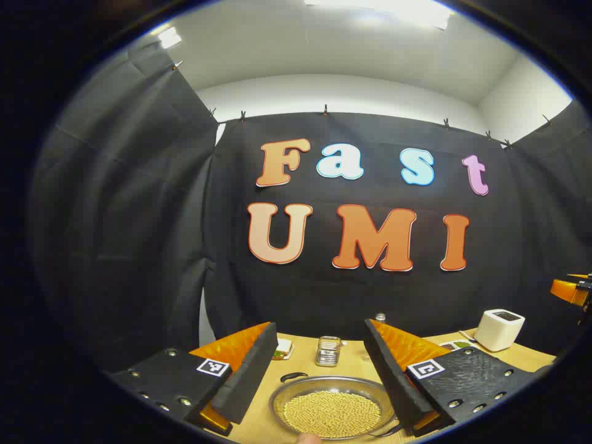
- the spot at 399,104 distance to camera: 37.2 inches
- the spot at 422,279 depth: 29.3 inches
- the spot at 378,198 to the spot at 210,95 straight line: 65.0 inches
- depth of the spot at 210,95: 49.3 inches
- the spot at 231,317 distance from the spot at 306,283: 19.5 inches
